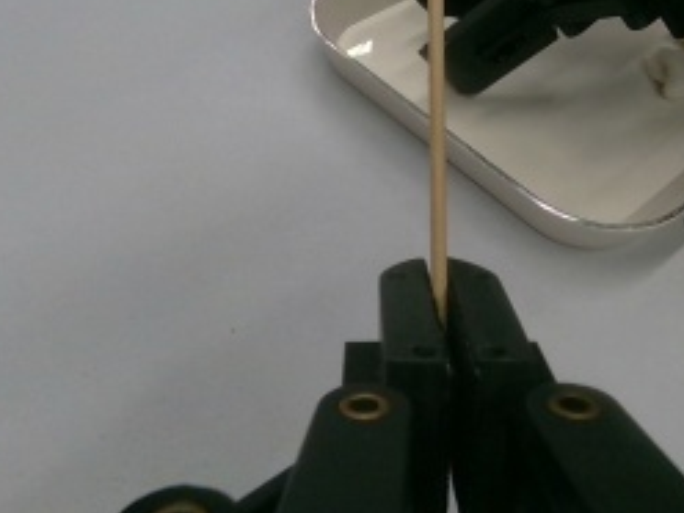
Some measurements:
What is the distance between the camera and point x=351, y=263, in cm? 17.4 cm
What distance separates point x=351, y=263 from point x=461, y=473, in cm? 9.9 cm
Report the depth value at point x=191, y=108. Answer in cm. 21.3 cm
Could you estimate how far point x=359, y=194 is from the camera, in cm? 18.9 cm
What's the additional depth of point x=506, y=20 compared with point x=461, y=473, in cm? 10.6 cm
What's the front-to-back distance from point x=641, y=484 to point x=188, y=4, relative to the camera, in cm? 19.6 cm
